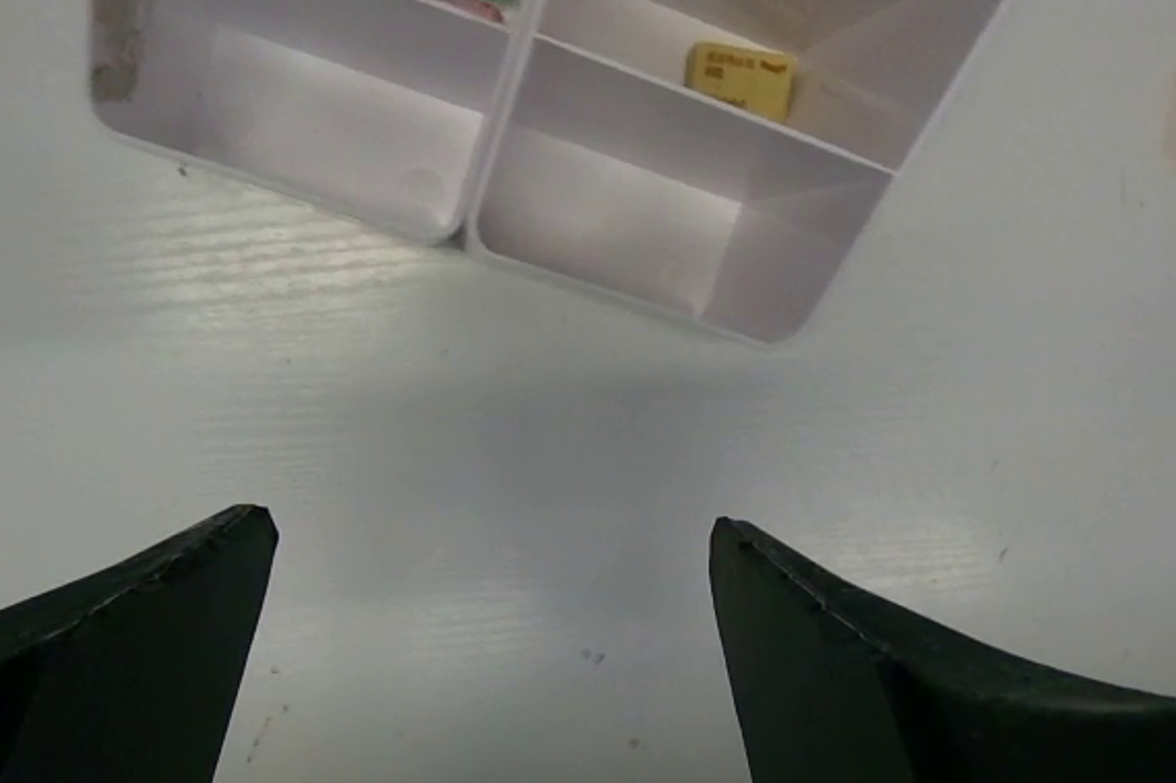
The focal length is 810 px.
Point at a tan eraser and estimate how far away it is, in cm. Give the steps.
Position in the image: (740, 75)
Edge pixels: (684, 63), (792, 90)
Apparent span = √((792 - 684)² + (90 - 63)²) = 111 px
Actual span ≈ 3.6 cm
Distance from the camera = focal length × actual span / apparent span = 810 × 3.6 / 111 = 26.3 cm
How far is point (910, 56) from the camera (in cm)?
20.0
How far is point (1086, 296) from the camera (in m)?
0.296
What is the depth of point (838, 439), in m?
0.298
